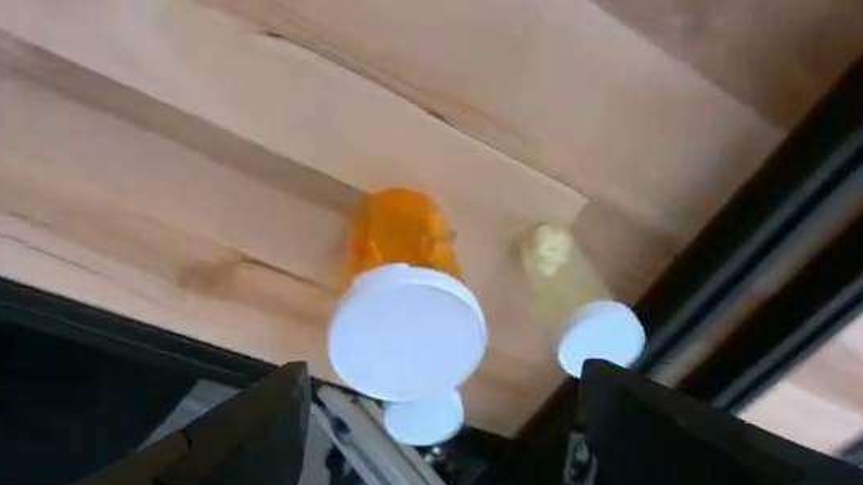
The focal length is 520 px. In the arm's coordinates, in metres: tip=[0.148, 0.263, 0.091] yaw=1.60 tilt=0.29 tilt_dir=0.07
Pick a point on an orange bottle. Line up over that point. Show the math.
Orange bottle: at (403, 267)
Spot straight below the gripper: (443, 282)
Error right in the picture ≈ -0.011 m
Error up in the picture ≈ 0.001 m
Picture right, in the arm's axes = (cos(yaw), sin(yaw)) = (cos(1.60), sin(1.60)) = (-0.029, 1.000)
Picture up, in the arm's axes = (-sin(yaw), cos(yaw)) = (-1.000, -0.029)
Move = error right × picture right + error up × picture up = -0.011 × (-0.029, 1.000) + 0.001 × (-1.000, -0.029) = (-0.001, -0.011) m
Goal = tip + move = (0.148, 0.263) + (-0.001, -0.011) = (0.147, 0.252) m
Distance to move = √((-0.001)² + (-0.011)²) = 0.011 m
Lined up before the move (within 0.02 m)? 0.011 < 0.02, so yes
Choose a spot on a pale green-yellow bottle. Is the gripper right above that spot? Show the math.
Pale green-yellow bottle: at (574, 299)
Spot straight below the gripper: (443, 282)
Error right in the picture ≈ 0.045 m
Error up in the picture ≈ -0.024 m
Picture right, in the arm's axes = (cos(yaw), sin(yaw)) = (cos(1.60), sin(1.60)) = (-0.029, 1.000)
Picture up, in the arm's axes = (-sin(yaw), cos(yaw)) = (-1.000, -0.029)
Move = error right × picture right + error up × picture up = 0.045 × (-0.029, 1.000) + (-0.024) × (-1.000, -0.029) = (0.023, 0.046) m
Goal = tip + move = (0.148, 0.263) + (0.023, 0.046) = (0.171, 0.309) m
Distance to move = √(0.023² + 0.046²) = 0.051 m
Lined up (within 0.02 m)? 0.051 ≥ 0.02, so no
